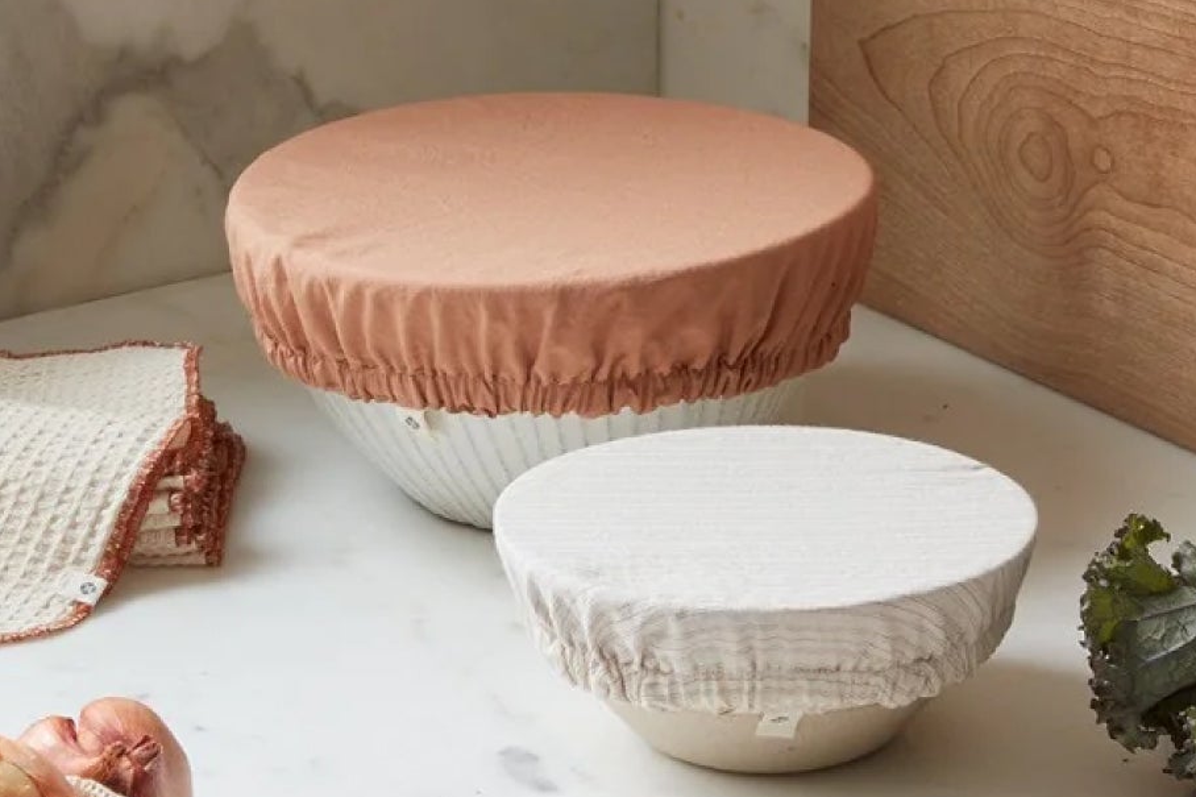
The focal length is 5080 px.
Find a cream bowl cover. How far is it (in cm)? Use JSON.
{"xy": [767, 568], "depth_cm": 169.6}
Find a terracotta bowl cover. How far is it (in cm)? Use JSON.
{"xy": [552, 252], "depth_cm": 188.7}
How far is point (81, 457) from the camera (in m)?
1.920
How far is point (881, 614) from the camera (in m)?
1.674
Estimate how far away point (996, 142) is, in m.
2.090
